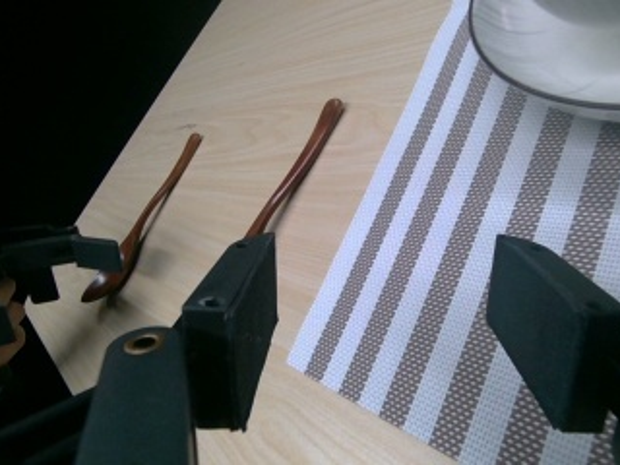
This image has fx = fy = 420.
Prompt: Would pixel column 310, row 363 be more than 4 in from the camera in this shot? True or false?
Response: True.

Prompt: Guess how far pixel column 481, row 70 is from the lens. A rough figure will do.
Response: About 21 cm.

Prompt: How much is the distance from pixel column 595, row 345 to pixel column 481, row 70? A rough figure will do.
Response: About 18 cm.

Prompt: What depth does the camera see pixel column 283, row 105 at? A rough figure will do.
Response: About 34 cm.

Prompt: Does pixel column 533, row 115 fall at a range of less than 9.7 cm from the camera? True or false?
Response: False.

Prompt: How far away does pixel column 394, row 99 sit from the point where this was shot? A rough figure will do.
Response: About 25 cm.

